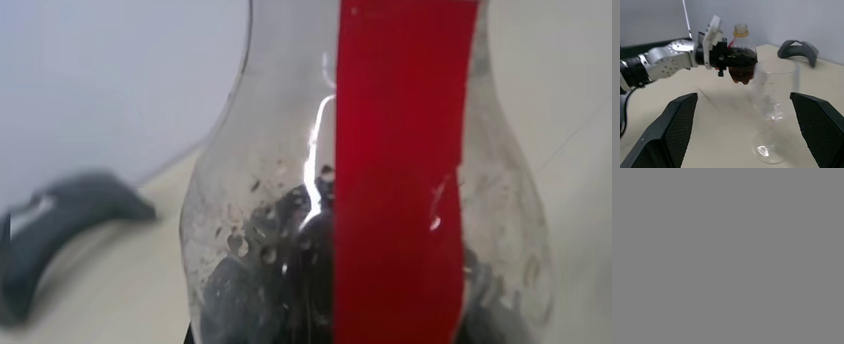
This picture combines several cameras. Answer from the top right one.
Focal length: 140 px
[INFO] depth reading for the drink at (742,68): 30.9 cm
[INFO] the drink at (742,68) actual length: 12.7 cm
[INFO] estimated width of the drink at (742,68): 6.0 cm
